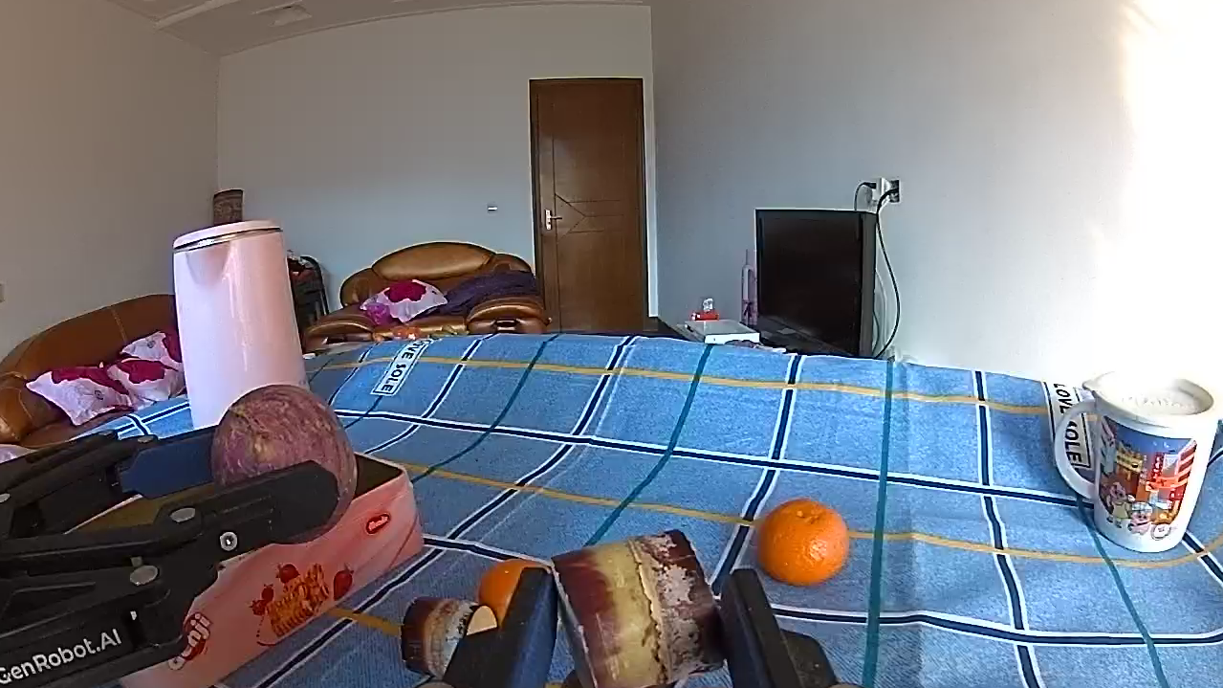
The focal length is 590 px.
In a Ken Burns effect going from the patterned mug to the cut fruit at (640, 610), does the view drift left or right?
left
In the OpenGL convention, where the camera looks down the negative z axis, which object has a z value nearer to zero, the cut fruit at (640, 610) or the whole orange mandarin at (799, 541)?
the cut fruit
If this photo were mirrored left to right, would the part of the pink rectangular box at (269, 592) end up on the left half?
no
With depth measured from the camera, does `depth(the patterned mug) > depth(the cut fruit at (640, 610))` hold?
yes
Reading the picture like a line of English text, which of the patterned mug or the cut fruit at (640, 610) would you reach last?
the patterned mug
